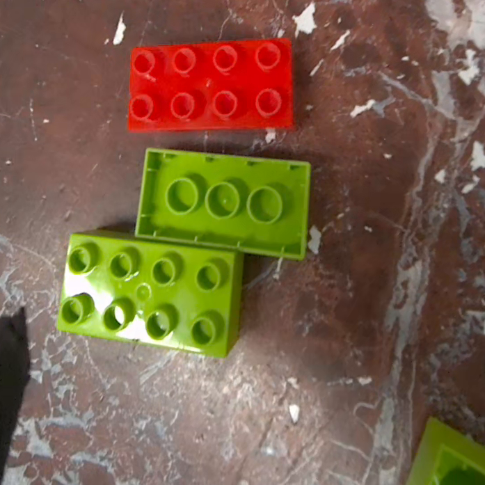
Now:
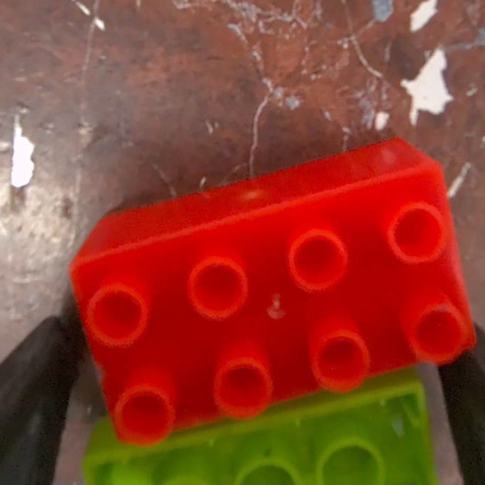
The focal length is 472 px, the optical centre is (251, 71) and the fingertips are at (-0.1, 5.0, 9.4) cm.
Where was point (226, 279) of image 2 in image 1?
[186, 58]
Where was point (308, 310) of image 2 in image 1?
[217, 81]
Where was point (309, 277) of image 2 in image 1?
[220, 65]
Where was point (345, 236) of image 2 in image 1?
[237, 51]
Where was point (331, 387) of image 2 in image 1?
[220, 116]
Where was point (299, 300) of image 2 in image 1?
[214, 77]
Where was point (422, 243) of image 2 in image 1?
[268, 60]
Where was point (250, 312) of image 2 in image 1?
[194, 75]
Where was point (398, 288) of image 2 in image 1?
[255, 80]
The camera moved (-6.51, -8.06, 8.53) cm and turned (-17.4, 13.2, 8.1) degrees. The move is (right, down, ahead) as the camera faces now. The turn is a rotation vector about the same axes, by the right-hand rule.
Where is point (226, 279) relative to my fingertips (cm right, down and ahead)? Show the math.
Same point in image 1: (186, 58)
Lens distortion: small
Corrected for the turn = (186, 58) rotated by (17.4, -13.2, -8.1) degrees = (49, -78)
Disparity in y = -78 - 279 = -357 px
Pixels from centre = -78 - 71 = -149 px
Depth = (focal length * move down - pixels from centre * move ahead) / disparity = (472 * (-8.06) - (-149) * 8.53) / (-357) = (-3804.32 - (-1270.97)) / (-357) = -2533.35 / (-357) = 7.1 cm
Right of the camera ~ -0.4 cm
Down from the camera ~ 2.9 cm
Offset = (right, down, depth) - fingertips = (-0.4, 2.9, 7.1) - (-0.1, 5.0, 9.4) = (-0.3, -2.1, -2.3) cm
Would the fingertips close on that exact spot? no
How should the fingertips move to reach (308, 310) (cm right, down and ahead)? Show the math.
Same point in image 1: (217, 81)
Lens distortion: small
Corrected for the turn = (217, 81) rotated by (17.4, -13.2, -8.1) degrees = (91, -56)
Disparity in y = -56 - 310 = -366 px
Pixels from centre = -56 - 71 = -127 px
Depth = (focal length * move down - pixels from centre * move ahead) / disparity = (472 * (-8.06) - (-127) * 8.53) / (-366) = (-3804.32 - (-1083.31)) / (-366) = -2721.01 / (-366) = 7.4 cm
Right of the camera ~ 0.9 cm
Down from the camera ~ 3.5 cm
Offset = (right, down, depth) - fingertips = (0.9, 3.5, 7.4) - (-0.1, 5.0, 9.4) = (1.0, -1.5, -2.0) cm
Would the fingertips close on that exact spot? no
